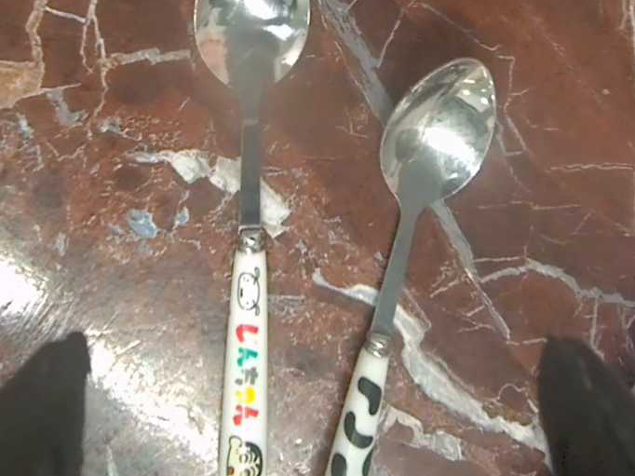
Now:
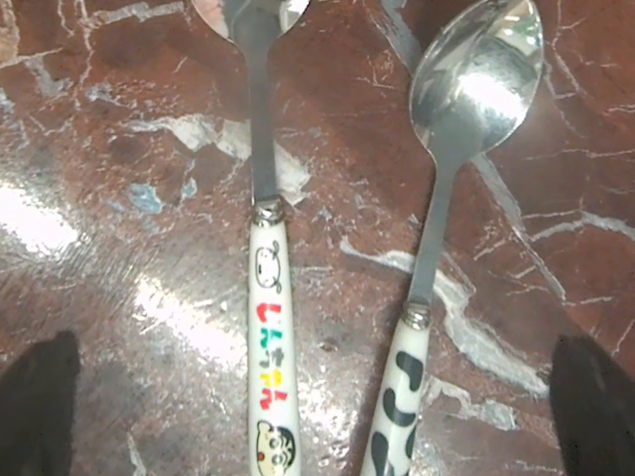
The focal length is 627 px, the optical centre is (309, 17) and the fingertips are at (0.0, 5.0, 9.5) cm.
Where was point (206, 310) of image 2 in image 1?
[188, 330]
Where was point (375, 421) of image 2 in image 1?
[336, 443]
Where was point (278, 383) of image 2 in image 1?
[251, 400]
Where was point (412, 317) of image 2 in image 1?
[373, 345]
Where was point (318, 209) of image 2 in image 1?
[296, 242]
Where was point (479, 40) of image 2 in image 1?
[441, 99]
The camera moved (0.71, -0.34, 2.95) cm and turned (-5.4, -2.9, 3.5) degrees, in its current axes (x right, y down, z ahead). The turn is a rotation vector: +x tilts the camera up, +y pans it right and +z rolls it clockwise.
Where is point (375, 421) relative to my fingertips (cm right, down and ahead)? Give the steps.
In image 1: (336, 443)
Lens distortion: small
With the camera's turn undone = (336, 443) rotated by (5.4, 2.9, -3.5) degrees = (388, 360)
Parallax in y = 360 − 421 = -61 px
Pixels from centre = 360 − 17 = 343 px
Depth = (focal length × move down − pixels from centre × move ahead) ÷ parallax = (627 × (-0.34) − 343 × 2.95) ÷ (-61) = (-213.18 − 1011.85) ÷ (-61) = -1225.03 ÷ (-61) = 20.1 cm
Right of the camera ≈ 2.1 cm
Down from the camera ≈ 12.2 cm
Offset = (right, down, depth) − fingertips = (2.1, 12.2, 20.1) − (0.0, 5.0, 9.5) = (2.1, 7.2, 10.6) cm
Is that point where the fingertips would close? no
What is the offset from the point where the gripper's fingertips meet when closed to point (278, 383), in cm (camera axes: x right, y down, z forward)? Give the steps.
In image 1: (251, 400)
Lens distortion: small
With the camera's turn undone = (251, 400) rotated by (5.4, 2.9, -3.5) degrees = (305, 324)
Parallax in y = 324 − 383 = -59 px
Pixels from centre = 324 − 17 = 307 px
Depth = (focal length × move down − pixels from centre × move ahead) ÷ parallax = (627 × (-0.34) − 307 × 2.95) ÷ (-59) = (-213.18 − 905.65) ÷ (-59) = -1118.83 ÷ (-59) = 19.0 cm
Right of the camera ≈ -0.9 cm
Down from the camera ≈ 10.4 cm
Offset = (right, down, depth) − fingertips = (-0.9, 10.4, 19.0) − (0.0, 5.0, 9.5) = (-0.9, 5.4, 9.5) cm
Is that point where the fingertips would close? no
